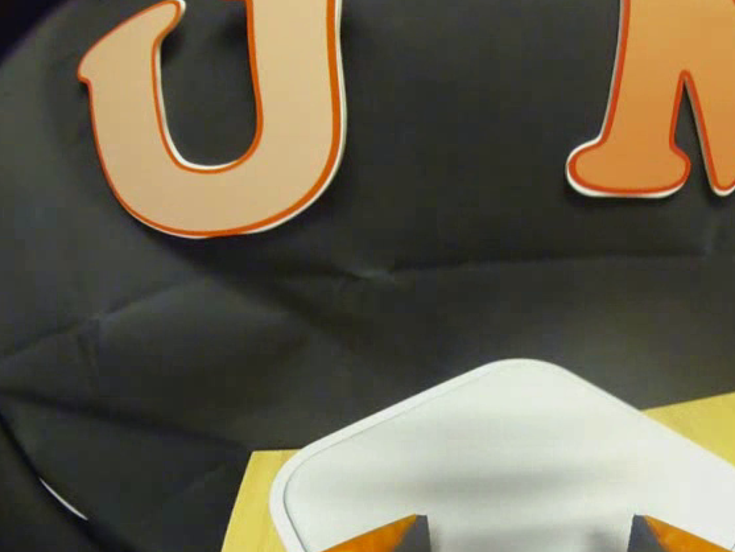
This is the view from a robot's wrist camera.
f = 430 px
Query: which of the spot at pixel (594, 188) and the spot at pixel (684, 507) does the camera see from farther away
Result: spot at pixel (594, 188)
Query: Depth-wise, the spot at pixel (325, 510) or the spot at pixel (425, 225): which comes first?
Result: spot at pixel (325, 510)
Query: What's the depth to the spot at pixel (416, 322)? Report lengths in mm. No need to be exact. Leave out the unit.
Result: 413
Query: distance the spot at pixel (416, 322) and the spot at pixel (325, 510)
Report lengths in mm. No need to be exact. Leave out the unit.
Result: 255
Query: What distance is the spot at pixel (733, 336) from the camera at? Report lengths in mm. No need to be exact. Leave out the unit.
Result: 403
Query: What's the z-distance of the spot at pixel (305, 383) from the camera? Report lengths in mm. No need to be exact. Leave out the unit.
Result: 484
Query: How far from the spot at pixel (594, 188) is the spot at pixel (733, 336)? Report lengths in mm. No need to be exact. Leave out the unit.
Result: 351
